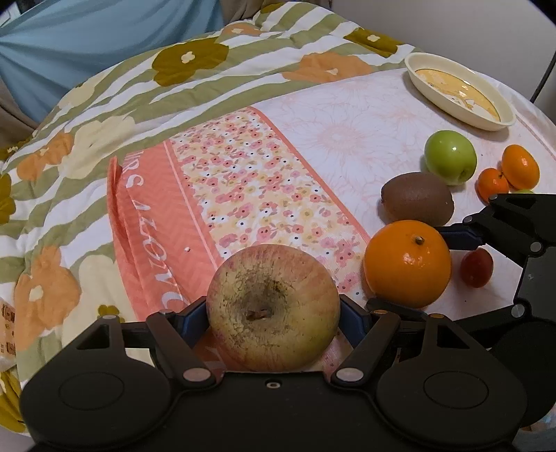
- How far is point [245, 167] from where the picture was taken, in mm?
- That's 239 mm.
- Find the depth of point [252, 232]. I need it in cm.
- Its depth is about 20.6 cm.
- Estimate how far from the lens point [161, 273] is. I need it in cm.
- Estimated at 16.4 cm.
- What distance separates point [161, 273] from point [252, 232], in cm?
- Somewhere around 7.8 cm.
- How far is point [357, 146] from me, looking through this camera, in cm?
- Estimated at 24.3 cm.
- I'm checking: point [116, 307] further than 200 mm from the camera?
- yes
